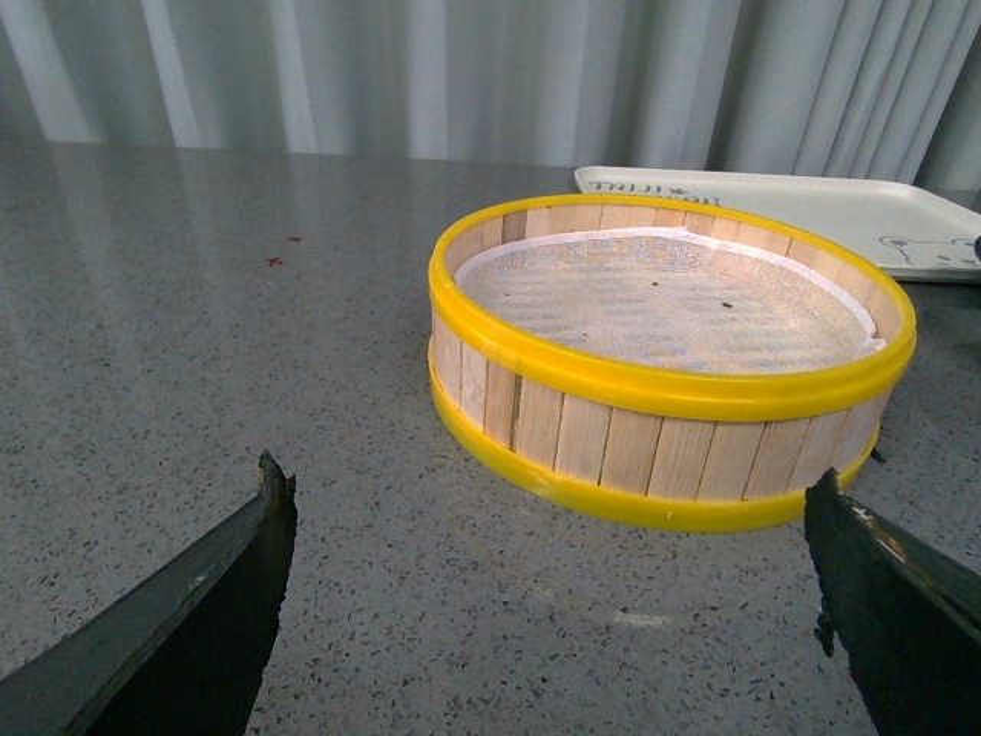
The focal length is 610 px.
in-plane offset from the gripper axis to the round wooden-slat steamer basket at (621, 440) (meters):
right: 0.038, down: 0.058
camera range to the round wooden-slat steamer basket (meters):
0.216
